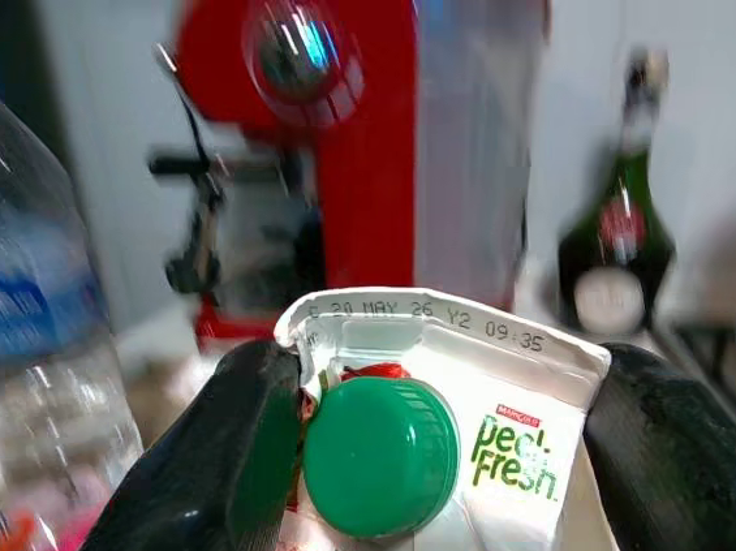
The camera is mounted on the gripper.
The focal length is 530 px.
Width-wise, the green cap comes in at 0.03 m.
The white Peel Fresh juice carton has a depth from the camera of 0.09 m.
